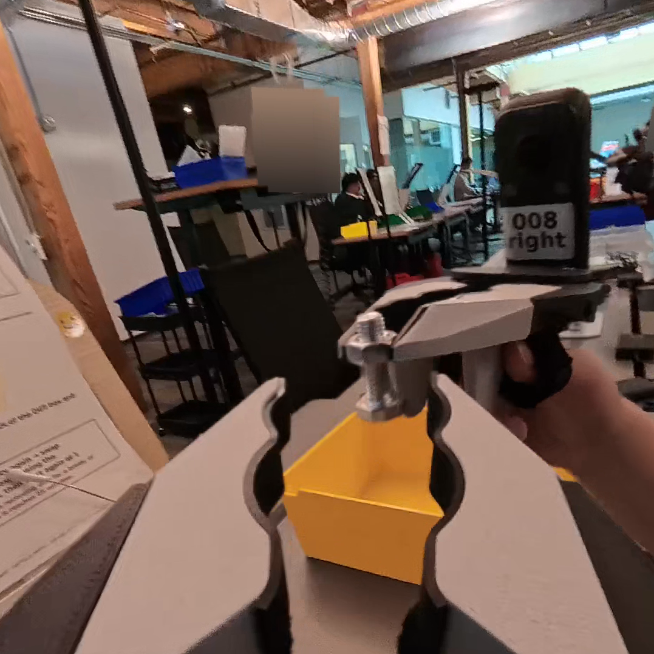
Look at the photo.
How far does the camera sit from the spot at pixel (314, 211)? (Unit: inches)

188.5 inches or so.

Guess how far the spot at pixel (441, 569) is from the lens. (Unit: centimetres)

Maybe 6.8 centimetres.

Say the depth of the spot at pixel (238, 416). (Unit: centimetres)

Roughly 11.3 centimetres from the viewpoint.

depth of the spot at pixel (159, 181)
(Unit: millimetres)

Approximately 2641 millimetres.

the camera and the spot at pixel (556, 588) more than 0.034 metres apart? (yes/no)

Yes

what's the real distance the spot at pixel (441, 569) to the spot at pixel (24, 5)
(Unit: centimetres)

It comes to 446.3 centimetres.

